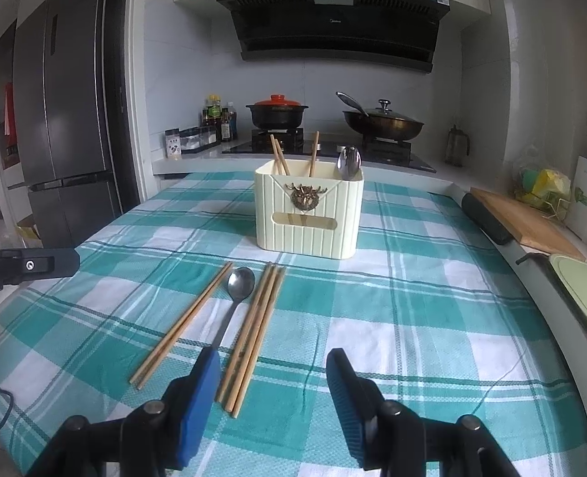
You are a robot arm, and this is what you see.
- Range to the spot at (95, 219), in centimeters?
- about 100.9 cm
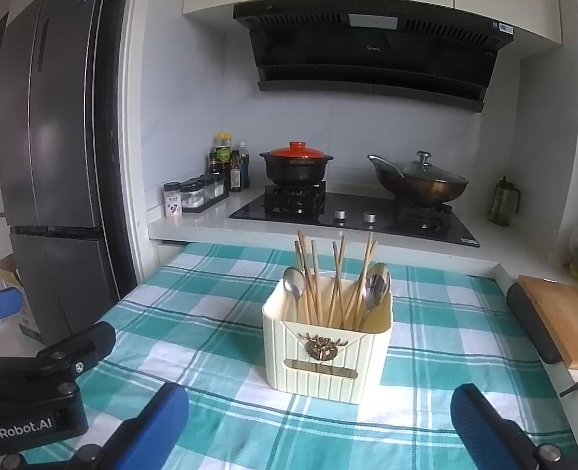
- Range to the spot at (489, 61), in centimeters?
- about 85.3 cm
